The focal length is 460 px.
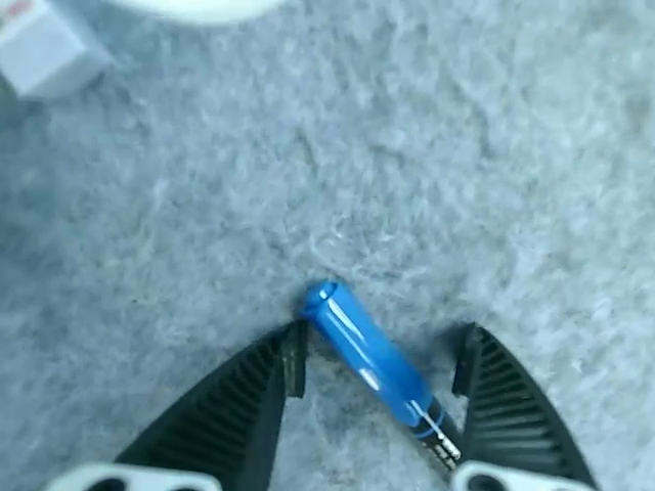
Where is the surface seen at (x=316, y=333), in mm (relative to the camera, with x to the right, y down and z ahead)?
(-6, 22, 117)

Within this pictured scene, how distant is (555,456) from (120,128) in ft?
0.36

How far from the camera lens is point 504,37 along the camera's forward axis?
104 millimetres

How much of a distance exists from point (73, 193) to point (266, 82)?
5.0 cm

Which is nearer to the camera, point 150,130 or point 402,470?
point 150,130

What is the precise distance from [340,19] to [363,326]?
6.9 cm

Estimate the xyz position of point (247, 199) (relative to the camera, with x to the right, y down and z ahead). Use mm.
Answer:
(-22, -11, 108)

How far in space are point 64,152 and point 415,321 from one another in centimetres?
9.1

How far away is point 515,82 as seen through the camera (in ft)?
0.35

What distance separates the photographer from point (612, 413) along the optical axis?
5.12 inches

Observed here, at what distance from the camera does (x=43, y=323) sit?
0.11 meters

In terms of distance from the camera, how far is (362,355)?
0.355 feet

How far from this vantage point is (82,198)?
105mm

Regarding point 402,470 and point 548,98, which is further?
point 402,470

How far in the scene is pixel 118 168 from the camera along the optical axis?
10.4 cm

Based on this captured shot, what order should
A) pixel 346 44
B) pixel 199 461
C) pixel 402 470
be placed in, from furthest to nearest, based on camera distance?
pixel 402 470
pixel 346 44
pixel 199 461

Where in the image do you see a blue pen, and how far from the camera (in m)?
[353, 333], 0.107 m

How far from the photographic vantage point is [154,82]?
0.10 metres
